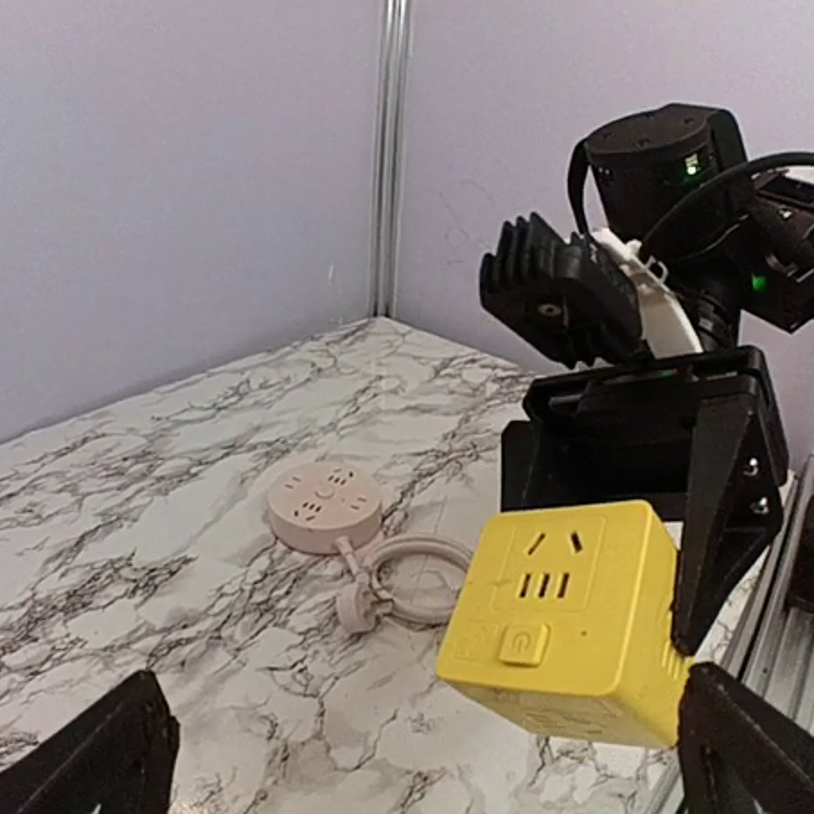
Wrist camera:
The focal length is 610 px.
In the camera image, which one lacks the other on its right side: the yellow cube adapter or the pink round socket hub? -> the yellow cube adapter
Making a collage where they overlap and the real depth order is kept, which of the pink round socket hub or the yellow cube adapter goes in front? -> the yellow cube adapter
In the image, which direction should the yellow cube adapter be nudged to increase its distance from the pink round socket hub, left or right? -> right
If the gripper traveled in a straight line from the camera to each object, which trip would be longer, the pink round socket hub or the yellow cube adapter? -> the pink round socket hub
